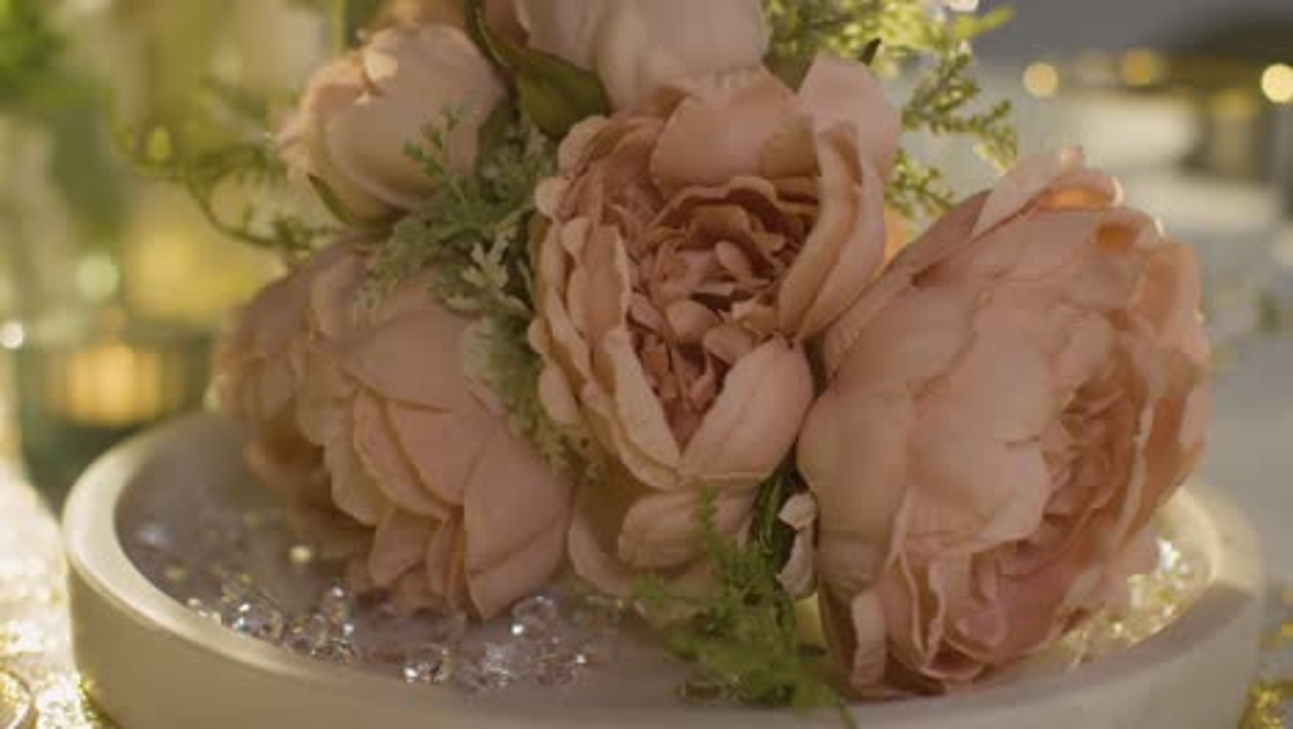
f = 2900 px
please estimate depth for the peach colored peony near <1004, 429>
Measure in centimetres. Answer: roughly 51.9 centimetres
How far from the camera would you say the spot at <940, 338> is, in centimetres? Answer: roughly 52.0 centimetres
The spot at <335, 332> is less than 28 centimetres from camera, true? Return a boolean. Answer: false
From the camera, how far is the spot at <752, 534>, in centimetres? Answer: roughly 54.4 centimetres
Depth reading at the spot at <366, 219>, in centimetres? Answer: roughly 59.0 centimetres
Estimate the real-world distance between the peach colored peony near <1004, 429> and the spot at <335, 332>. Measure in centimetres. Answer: roughly 13.8 centimetres
